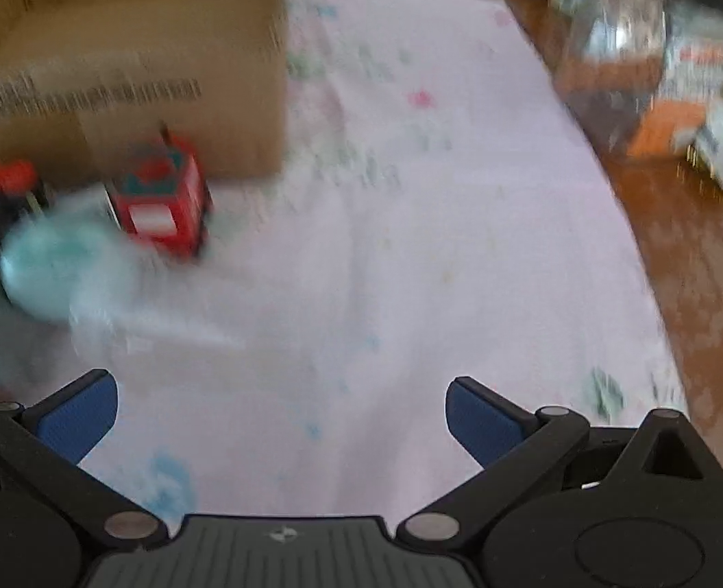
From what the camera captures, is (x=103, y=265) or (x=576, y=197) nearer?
(x=103, y=265)

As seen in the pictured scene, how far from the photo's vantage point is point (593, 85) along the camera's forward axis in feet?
1.010

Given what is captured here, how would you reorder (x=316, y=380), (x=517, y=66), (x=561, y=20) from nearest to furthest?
(x=316, y=380) → (x=517, y=66) → (x=561, y=20)

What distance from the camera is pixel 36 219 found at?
17.0 cm

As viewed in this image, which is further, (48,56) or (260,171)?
(48,56)

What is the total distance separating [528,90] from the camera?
335 mm

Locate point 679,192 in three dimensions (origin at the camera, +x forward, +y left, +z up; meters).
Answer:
(0.301, -0.225, 0.065)

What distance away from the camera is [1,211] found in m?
0.183

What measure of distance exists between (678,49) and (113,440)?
34.9 centimetres

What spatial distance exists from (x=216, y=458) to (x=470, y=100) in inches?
10.50

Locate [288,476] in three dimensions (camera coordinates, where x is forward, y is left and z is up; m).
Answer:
(0.180, 0.026, -0.068)

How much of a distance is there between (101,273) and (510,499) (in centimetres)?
17.4

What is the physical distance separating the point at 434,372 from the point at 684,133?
261mm

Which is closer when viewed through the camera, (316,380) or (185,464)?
(185,464)

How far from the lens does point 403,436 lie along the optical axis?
0.636ft

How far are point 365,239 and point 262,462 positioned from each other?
11.6 cm

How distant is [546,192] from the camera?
27.8 centimetres

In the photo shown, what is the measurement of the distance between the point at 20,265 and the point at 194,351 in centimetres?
8.0

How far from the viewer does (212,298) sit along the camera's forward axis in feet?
0.712

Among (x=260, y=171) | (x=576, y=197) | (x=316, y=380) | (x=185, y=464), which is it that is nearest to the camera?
(x=185, y=464)

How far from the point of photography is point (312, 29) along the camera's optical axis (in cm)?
35.0

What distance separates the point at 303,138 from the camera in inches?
10.96

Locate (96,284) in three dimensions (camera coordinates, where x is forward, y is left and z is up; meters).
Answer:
(0.183, 0.104, 0.003)
